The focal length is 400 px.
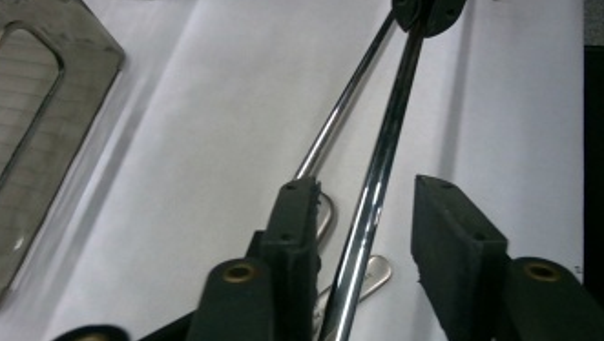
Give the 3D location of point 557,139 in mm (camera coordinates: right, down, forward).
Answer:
(118, -15, 174)

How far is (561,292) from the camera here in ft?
0.199

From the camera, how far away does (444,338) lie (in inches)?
5.91

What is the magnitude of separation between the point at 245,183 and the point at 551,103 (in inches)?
5.99

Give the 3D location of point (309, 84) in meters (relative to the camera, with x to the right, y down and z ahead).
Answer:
(0.004, -0.045, 0.208)

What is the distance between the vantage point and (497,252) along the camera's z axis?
0.229ft

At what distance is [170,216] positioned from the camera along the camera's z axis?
0.191 meters

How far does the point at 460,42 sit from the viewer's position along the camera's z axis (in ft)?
0.667

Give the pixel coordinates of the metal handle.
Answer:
[376,208]

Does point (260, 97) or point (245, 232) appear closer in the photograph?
point (245, 232)

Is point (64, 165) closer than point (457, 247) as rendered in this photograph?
No

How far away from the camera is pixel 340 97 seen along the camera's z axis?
202mm

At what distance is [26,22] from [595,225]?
29.9 cm

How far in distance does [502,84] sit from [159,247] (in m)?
0.182

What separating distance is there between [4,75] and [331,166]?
13.9 centimetres

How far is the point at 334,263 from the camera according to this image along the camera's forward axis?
0.169 meters

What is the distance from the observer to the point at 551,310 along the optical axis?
0.057 metres

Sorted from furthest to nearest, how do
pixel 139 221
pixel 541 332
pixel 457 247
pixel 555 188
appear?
pixel 139 221 → pixel 555 188 → pixel 457 247 → pixel 541 332
